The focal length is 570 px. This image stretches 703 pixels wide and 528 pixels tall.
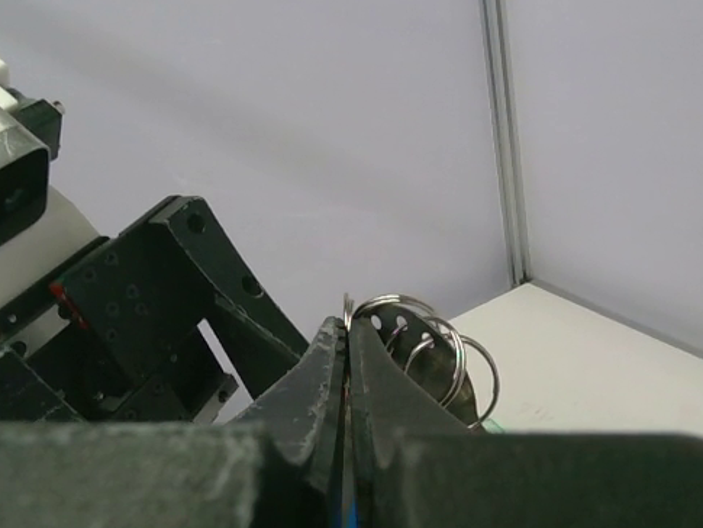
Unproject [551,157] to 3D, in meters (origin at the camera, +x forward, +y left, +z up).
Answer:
(0.892, -0.318, 0.169)

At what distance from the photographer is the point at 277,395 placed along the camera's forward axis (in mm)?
92

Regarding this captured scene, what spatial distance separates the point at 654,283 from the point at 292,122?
56.4 cm

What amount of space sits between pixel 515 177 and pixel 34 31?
73.8 cm

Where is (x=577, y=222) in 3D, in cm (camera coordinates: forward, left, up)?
(89.1, -35.9, 6.6)

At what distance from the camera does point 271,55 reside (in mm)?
754

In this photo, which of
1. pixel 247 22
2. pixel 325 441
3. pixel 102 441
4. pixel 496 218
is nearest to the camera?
pixel 102 441

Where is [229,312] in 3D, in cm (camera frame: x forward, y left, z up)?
(21.7, 4.7, -1.9)

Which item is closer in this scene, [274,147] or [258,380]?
[258,380]

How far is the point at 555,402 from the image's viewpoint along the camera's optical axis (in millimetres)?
723

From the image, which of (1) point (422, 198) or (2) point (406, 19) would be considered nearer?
(2) point (406, 19)

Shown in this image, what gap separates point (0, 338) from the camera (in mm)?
182

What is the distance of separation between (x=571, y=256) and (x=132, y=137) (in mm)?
693

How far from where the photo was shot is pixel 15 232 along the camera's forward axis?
7.58 inches

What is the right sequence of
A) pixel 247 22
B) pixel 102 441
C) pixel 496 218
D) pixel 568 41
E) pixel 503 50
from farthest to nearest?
1. pixel 496 218
2. pixel 503 50
3. pixel 568 41
4. pixel 247 22
5. pixel 102 441

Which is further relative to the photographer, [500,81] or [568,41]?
[500,81]

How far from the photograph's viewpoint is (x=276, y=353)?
0.21 metres

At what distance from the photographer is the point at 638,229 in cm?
79.1

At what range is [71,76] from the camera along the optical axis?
2.154ft

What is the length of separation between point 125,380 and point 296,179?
63.5 centimetres

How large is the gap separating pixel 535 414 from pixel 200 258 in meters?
0.61

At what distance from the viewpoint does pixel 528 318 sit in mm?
911

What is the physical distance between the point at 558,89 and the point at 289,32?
1.313 ft
